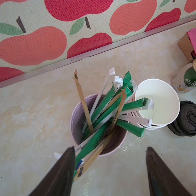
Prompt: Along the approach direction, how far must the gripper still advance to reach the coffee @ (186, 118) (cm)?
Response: Approximately 20.0 centimeters

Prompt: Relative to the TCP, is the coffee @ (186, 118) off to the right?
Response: Yes

